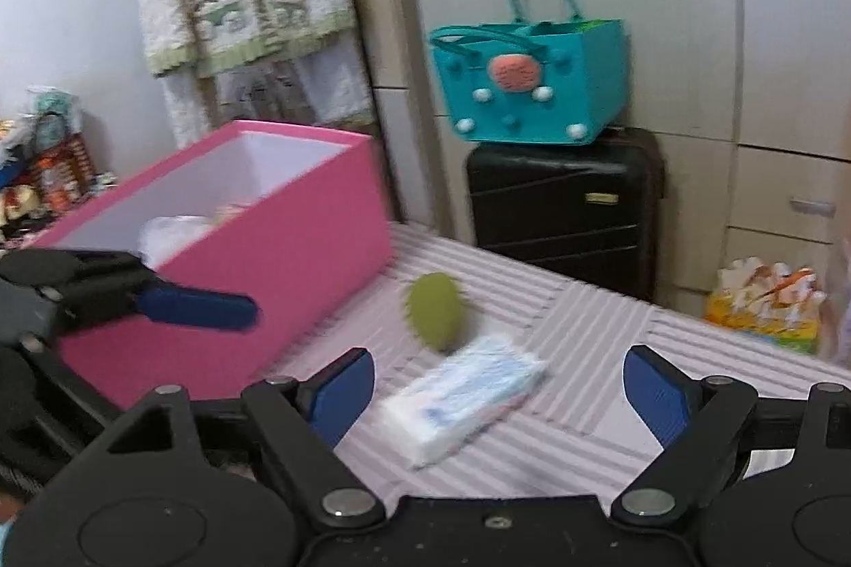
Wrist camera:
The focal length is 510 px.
Q1. From the middle of the image, which direction, left or right, should a sideways sweep go so that it meets the open pink box at x=265, y=260 on its way to the border?
A1. left

Q2. Suppose the planner flips the frame vertically. Which side, left or right, holds the open pink box at x=265, y=260?
A2. left

